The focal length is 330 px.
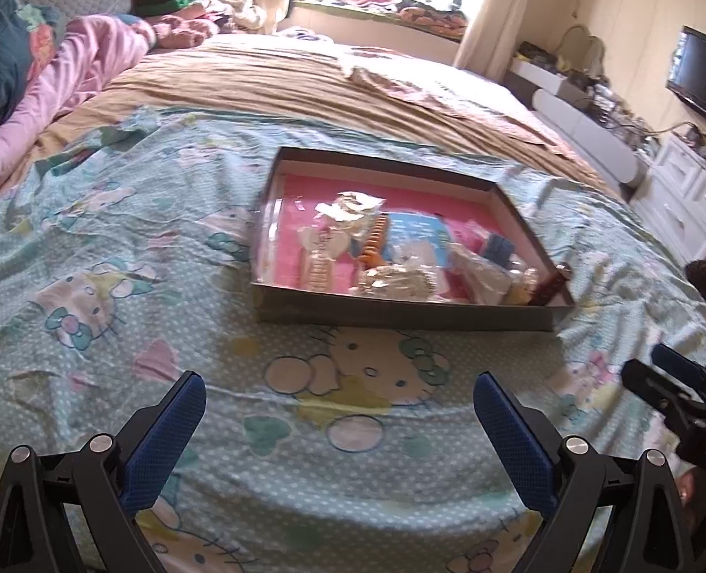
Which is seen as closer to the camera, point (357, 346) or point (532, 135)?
point (357, 346)

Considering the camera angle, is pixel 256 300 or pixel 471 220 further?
pixel 471 220

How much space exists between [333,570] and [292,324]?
0.176m

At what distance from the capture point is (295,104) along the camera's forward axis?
593mm

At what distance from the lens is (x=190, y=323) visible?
219 mm

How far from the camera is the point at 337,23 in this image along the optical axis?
6.882 feet

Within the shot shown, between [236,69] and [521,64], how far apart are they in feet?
8.026

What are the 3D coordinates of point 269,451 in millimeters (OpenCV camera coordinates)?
(-48, 97, 173)

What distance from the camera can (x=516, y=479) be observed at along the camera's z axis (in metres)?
0.076

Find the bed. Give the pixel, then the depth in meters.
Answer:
(231, 426), 0.177 meters

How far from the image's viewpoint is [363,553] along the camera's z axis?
144 millimetres

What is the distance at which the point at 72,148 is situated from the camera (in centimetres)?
34.3

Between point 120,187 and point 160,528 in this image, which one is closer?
point 160,528

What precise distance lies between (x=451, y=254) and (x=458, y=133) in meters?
0.484

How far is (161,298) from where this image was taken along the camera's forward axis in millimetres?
227

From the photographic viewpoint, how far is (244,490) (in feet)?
0.497

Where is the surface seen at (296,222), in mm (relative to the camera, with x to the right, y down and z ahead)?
(-56, -65, 326)

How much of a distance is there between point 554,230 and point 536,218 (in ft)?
0.118
